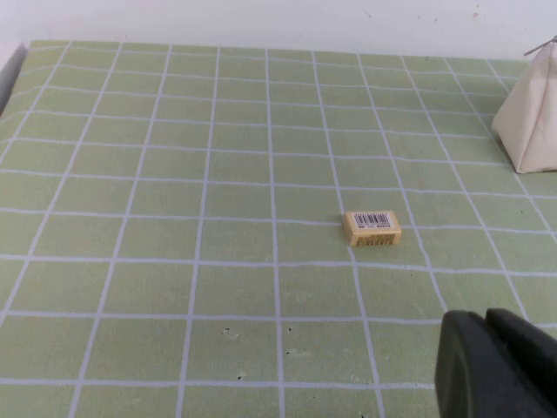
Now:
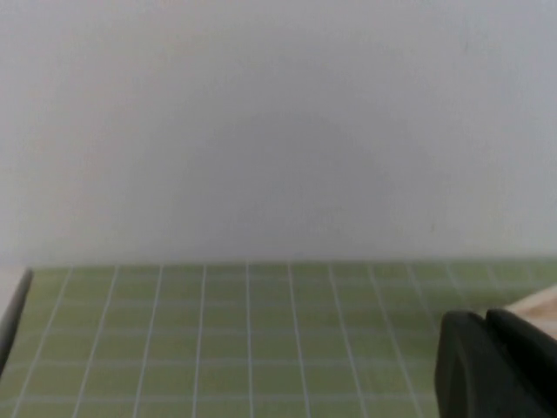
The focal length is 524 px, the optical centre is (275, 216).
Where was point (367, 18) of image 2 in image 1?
out of view
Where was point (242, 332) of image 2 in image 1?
[261, 102]
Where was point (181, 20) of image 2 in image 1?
out of view
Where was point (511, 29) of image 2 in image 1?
out of view
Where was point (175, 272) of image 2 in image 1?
[186, 51]
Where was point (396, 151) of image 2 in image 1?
out of view
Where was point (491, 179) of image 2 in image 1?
out of view
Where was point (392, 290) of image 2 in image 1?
[426, 78]
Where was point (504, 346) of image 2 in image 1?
on the gripper
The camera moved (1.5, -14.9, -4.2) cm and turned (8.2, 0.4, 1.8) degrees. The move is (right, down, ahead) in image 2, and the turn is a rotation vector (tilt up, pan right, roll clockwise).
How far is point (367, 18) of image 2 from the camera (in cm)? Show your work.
In image 1: out of view, so can't triangulate
Depth: about 49.3 cm
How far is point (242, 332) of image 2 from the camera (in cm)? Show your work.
In image 1: (261, 102)
Lens distortion: small
Corrected for the turn = (261, 102) rotated by (-8.2, -0.4, -1.8) degrees = (255, 179)
Disparity in y = 179 - 332 = -153 px
Pixels from centre = 179 - 216 = -37 px
Depth = (focal length * move down - pixels from centre * move ahead) / disparity = (524 * (-14.9) - (-37) * (-4.2)) / (-153) = (-7807.6 - 155.4) / (-153) = -7963 / (-153) = 52.0 cm
